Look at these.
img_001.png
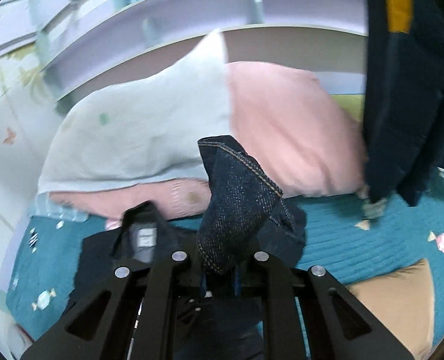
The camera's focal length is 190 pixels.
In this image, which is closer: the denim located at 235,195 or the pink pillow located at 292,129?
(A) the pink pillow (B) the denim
B
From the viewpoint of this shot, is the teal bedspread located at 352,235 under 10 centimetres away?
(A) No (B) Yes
A
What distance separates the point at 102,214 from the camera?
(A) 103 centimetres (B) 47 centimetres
B
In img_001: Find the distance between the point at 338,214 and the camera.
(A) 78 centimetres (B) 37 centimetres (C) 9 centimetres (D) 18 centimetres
B
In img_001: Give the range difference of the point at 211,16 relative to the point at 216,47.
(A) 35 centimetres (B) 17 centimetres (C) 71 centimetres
B
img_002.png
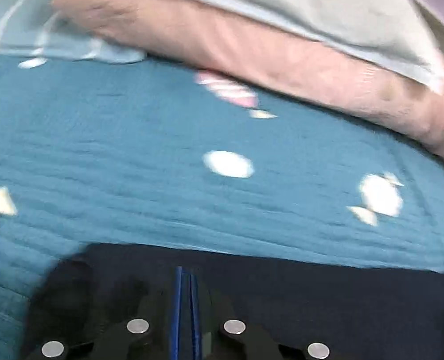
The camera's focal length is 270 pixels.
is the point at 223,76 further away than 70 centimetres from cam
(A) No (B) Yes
A
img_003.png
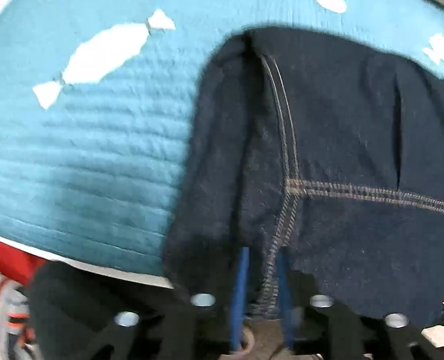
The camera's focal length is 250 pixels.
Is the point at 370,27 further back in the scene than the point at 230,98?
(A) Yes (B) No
A
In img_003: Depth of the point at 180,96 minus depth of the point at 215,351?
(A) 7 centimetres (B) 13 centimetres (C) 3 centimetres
B
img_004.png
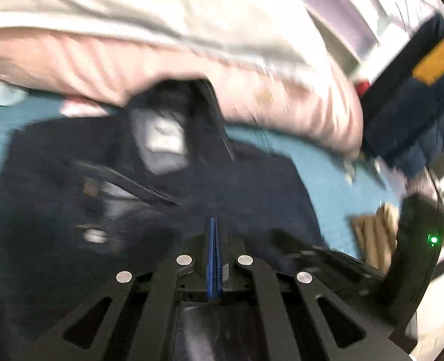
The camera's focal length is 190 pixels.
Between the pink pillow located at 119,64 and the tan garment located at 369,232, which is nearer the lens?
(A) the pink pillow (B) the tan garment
A
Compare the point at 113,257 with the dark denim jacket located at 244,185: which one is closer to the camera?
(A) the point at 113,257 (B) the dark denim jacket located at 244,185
A
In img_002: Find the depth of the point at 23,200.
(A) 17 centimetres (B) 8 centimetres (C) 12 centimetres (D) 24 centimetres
A
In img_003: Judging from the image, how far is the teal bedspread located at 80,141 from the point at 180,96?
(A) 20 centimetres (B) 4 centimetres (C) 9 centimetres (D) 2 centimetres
C
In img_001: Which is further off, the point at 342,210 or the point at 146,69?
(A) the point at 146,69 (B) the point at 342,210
A
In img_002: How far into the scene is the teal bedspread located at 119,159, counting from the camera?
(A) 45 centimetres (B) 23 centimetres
B
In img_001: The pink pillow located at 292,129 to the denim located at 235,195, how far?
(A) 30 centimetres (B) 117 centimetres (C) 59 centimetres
A
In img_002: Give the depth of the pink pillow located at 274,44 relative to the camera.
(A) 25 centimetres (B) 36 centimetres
B
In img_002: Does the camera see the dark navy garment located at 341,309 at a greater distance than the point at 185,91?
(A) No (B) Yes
A
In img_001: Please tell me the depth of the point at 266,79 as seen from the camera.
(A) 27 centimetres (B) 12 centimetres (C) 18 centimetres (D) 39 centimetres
D
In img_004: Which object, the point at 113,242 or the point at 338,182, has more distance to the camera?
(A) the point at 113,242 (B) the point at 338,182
B
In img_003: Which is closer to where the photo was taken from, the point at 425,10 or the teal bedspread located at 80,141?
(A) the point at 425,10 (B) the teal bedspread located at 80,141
B
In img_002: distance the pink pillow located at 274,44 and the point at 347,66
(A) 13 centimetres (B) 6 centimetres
A
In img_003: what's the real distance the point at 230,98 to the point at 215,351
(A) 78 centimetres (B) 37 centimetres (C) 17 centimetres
C
